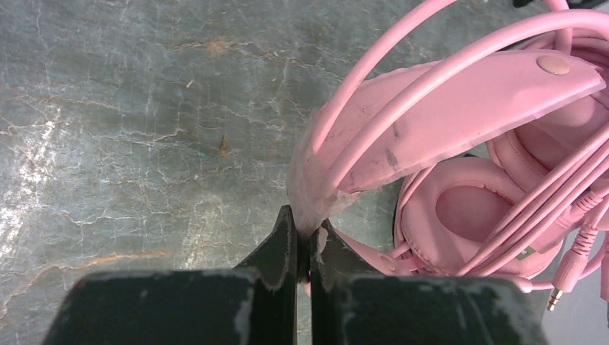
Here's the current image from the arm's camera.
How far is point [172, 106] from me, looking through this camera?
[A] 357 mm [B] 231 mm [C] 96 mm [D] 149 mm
[B]
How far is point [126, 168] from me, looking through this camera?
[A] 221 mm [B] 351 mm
[A]
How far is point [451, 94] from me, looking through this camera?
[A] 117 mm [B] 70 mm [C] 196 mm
[A]
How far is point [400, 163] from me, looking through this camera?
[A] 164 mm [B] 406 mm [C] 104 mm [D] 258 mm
[C]
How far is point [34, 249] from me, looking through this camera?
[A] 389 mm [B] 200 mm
[B]
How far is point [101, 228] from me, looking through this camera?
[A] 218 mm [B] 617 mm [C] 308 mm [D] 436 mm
[A]
